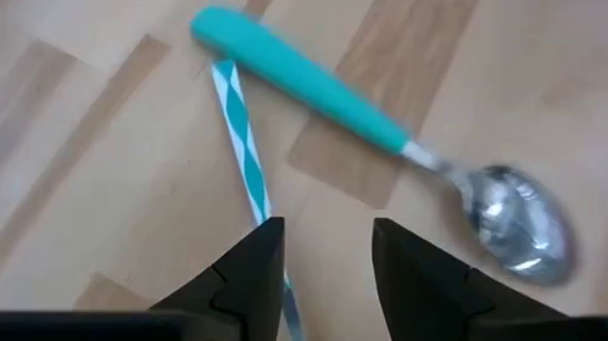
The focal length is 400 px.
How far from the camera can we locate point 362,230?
0.163m

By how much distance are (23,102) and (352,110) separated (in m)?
0.145

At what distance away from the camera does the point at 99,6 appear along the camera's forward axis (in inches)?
7.34

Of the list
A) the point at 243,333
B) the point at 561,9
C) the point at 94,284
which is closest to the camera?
the point at 243,333

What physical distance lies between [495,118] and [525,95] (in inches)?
0.81

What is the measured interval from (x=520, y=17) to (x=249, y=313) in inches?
8.11

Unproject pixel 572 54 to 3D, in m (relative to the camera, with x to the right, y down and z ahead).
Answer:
(0.131, -0.057, 0.195)

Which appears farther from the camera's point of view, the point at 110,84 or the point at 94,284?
the point at 110,84

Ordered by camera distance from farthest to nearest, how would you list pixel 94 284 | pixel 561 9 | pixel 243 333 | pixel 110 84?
pixel 561 9
pixel 110 84
pixel 94 284
pixel 243 333

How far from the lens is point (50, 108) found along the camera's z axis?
0.170 meters

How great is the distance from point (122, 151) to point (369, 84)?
0.375 ft

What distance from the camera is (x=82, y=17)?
184 mm

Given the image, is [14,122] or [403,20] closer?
[14,122]

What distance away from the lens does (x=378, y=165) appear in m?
0.172

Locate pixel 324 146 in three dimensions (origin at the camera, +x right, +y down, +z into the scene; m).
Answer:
(0.009, -0.010, 0.173)

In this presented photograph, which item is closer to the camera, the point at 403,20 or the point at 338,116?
the point at 338,116

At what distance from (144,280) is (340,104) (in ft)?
0.348

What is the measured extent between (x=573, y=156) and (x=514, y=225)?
2.00 inches

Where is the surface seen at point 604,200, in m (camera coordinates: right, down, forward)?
(0.131, 0.013, 0.174)

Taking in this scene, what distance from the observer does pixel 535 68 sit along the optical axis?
0.191 metres

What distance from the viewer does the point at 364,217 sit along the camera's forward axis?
16.5cm

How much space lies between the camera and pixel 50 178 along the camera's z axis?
0.161 m

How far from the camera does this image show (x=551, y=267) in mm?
160
